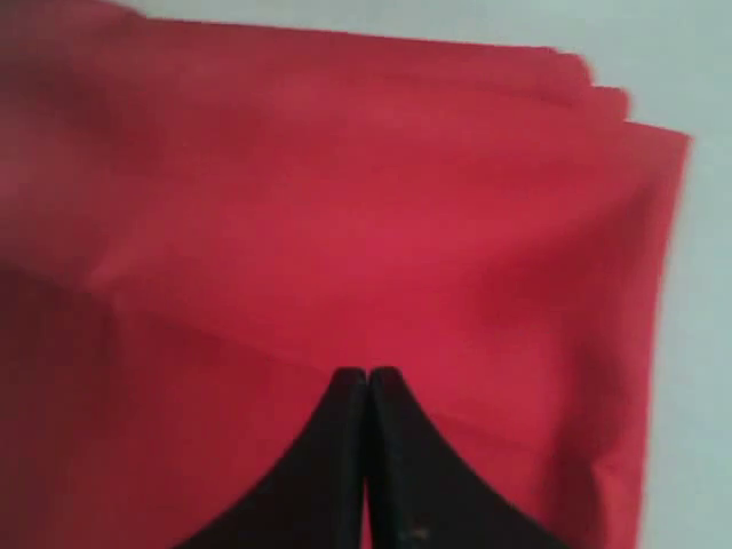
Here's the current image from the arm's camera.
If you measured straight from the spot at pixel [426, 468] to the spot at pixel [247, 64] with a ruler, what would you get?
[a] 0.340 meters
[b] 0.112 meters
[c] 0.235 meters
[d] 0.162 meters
c
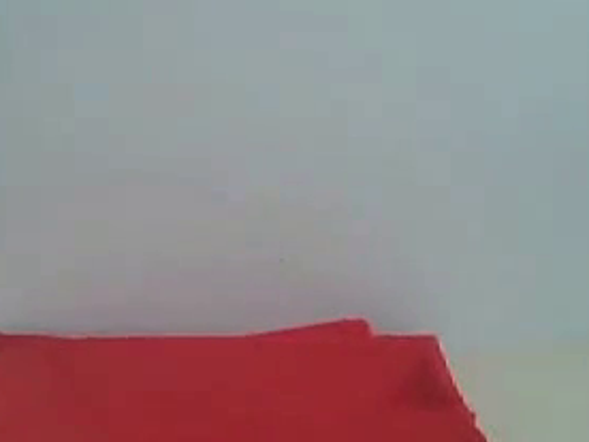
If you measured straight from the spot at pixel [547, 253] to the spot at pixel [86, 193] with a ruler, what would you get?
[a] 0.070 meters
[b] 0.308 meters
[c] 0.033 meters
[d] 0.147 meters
b
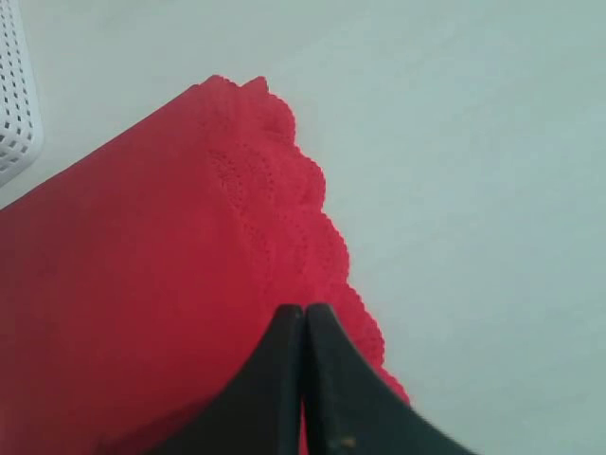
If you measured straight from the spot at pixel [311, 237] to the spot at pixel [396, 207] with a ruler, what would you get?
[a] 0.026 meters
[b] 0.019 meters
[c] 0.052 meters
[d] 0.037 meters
d
